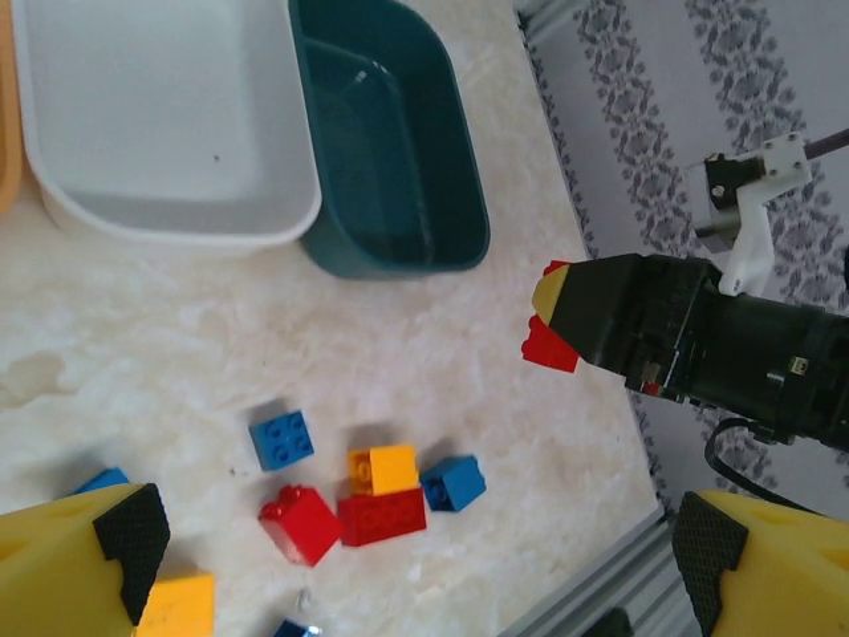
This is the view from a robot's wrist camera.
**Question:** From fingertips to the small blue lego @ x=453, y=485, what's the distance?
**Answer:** Approx. 12.7 inches.

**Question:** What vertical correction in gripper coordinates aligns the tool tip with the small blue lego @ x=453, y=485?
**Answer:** Down by 8.6 inches.

